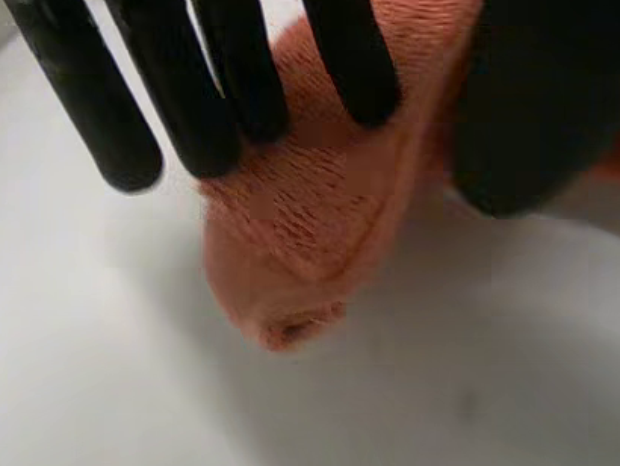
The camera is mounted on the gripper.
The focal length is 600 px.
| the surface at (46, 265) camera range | 0.33 m. |
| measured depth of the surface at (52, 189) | 0.37 m. |
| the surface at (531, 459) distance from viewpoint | 0.20 m. |
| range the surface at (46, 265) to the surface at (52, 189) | 0.06 m. |
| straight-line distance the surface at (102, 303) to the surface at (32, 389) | 0.05 m. |
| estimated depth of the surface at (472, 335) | 0.22 m. |
